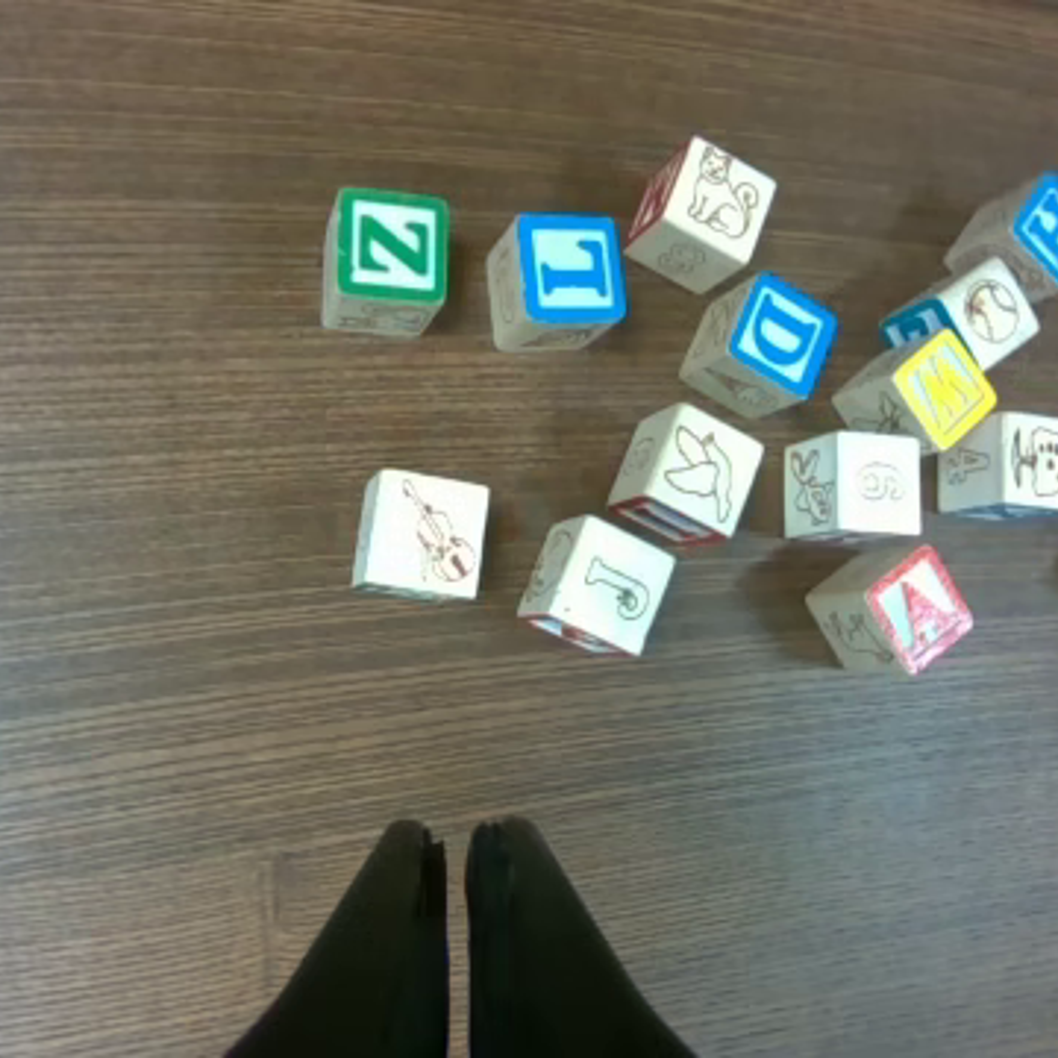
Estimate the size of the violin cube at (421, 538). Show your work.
Physical size ≈ 3.2 cm
Edges: (412, 598), (431, 476)
Size in pixels = √((431 − 412)² + (598 − 476)²) = 123 px
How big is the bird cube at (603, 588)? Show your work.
Physical size ≈ 3.5 cm
Edges: (540, 562), (656, 611)
Size in pixels = √((656 − 540)² + (611 − 562)²) = 126 px
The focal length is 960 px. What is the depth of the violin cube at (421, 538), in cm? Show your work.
Distance from the camera = focal length × physical size ÷ size in pixels = 960 × 3.2 ÷ 123 = 25.0 cm
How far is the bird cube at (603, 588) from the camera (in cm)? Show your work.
Distance from the camera = focal length × physical size ÷ size in pixels = 960 × 3.5 ÷ 126 = 26.7 cm
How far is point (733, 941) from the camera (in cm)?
29.3
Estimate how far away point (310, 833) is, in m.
0.265
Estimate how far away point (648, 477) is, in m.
0.271
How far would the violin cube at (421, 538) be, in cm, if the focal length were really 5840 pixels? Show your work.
Distance from the camera = focal length × physical size ÷ size in pixels = 5840 × 3.2 ÷ 123 = 151.9 cm
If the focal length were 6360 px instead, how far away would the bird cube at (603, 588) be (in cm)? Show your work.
Distance from the camera = focal length × physical size ÷ size in pixels = 6360 × 3.5 ÷ 126 = 176.7 cm
